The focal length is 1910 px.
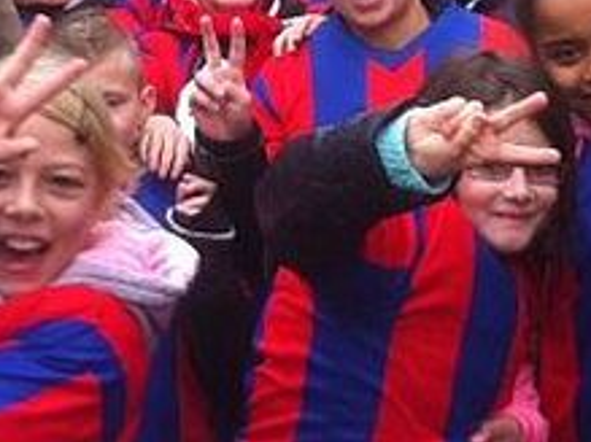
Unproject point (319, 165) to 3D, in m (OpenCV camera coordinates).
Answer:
(0.03, -0.07, 2.50)

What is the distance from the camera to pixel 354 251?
2.68 meters

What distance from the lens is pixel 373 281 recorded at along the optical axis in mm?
2802

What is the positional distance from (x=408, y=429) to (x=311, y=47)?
0.95 metres

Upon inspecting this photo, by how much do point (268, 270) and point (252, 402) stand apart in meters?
0.22

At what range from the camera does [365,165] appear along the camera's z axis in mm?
2444

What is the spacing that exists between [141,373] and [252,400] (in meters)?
0.39

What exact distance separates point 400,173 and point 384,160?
3 cm

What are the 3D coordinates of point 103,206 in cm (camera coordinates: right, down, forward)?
(-27, -2, 267)

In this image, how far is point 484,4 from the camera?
469 centimetres

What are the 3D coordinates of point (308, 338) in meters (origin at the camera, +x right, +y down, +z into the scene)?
(0.02, 0.18, 2.88)

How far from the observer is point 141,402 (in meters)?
2.68

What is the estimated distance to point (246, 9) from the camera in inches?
180

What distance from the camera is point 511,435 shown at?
2.88 metres

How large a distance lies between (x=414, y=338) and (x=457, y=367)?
84mm

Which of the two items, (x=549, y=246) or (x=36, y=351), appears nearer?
(x=36, y=351)

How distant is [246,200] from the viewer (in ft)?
9.88

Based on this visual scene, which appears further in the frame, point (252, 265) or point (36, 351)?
point (252, 265)

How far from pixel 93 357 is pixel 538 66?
0.99 metres

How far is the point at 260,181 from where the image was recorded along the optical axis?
2.78 metres
